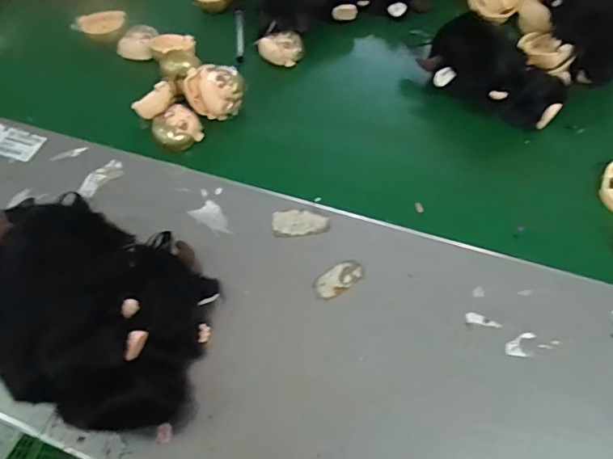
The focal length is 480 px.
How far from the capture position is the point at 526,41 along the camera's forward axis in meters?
0.51

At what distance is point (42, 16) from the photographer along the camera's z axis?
62.8 cm

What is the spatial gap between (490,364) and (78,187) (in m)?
0.37

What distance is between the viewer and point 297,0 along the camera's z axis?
536mm

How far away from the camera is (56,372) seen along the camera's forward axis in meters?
0.30

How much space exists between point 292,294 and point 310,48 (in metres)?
0.31

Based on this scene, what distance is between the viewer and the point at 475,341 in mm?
345

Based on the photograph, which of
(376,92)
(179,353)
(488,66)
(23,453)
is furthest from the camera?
(23,453)

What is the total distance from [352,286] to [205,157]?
0.22 meters

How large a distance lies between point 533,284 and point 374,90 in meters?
0.28

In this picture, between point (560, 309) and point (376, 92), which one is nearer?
point (560, 309)

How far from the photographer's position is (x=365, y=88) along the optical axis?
54.2 cm

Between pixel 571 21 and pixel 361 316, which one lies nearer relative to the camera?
pixel 361 316

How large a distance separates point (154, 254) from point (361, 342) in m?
0.17

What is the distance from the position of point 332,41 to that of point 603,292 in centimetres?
38.1

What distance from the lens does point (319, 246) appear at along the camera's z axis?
39.4 cm

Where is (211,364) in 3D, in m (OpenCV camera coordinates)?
(-0.069, 0.098, 0.349)

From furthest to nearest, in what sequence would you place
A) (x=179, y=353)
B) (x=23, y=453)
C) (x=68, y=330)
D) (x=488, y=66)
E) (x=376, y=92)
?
(x=23, y=453), (x=376, y=92), (x=488, y=66), (x=179, y=353), (x=68, y=330)

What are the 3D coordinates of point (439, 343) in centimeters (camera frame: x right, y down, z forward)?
(9.5, 8.1, 34.5)

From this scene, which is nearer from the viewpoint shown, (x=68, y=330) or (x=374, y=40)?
(x=68, y=330)

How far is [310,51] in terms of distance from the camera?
550mm

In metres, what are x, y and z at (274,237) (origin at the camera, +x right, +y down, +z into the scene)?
(-0.026, 0.007, 0.399)

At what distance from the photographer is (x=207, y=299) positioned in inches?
14.25
